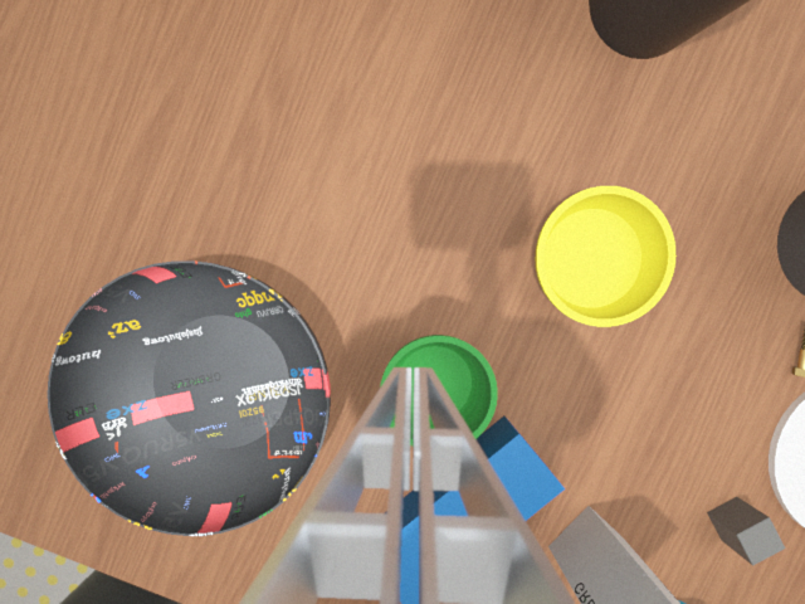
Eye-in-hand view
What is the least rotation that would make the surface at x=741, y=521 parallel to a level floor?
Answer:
About 90 degrees
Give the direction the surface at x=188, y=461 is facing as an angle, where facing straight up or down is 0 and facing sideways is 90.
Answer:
About 29 degrees
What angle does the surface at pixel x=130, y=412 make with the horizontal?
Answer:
About 33 degrees
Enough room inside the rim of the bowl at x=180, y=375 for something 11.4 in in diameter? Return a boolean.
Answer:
False
